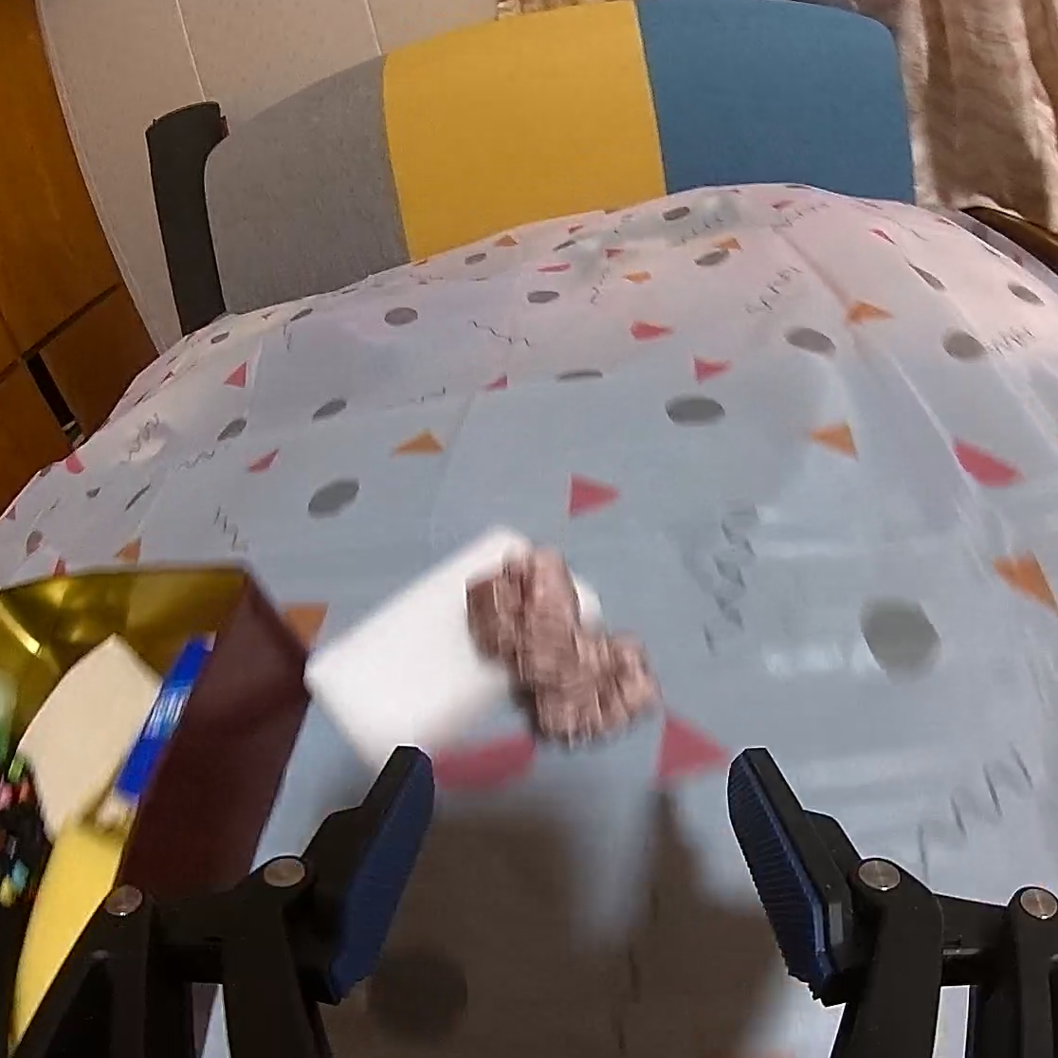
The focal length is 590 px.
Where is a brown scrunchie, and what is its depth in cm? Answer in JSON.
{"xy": [591, 684], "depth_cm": 17.1}
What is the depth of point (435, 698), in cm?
18.1
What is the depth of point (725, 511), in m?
0.244
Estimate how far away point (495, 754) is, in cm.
18.6
